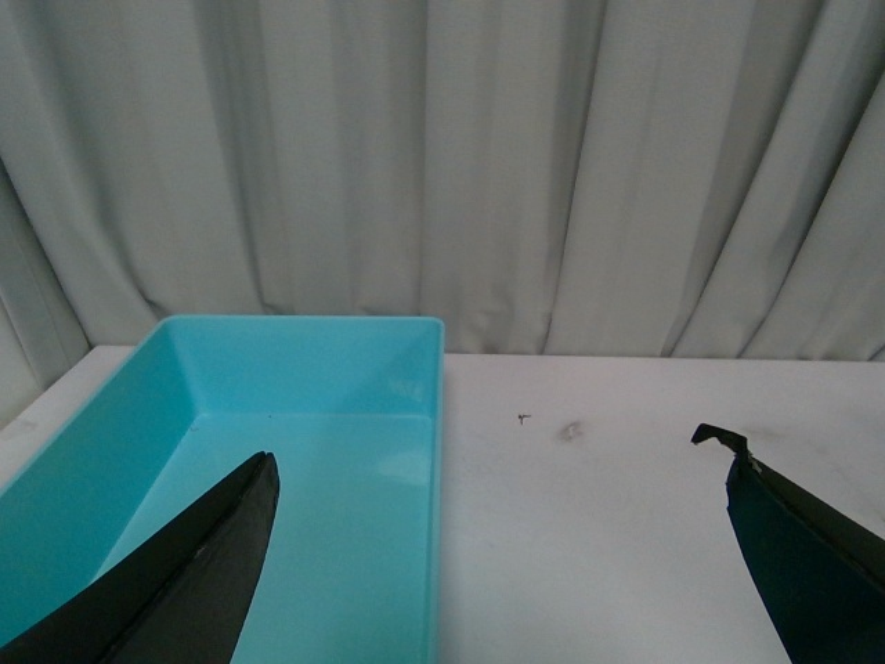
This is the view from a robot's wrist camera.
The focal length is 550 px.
1. Give the horizontal offset in the image from the fingertips to the teal box at <436, 415>.
left 0.5 inches
2. Tell me how far into the scene the teal box at <436, 415> sits, measured from the camera.
approx. 15.5 inches
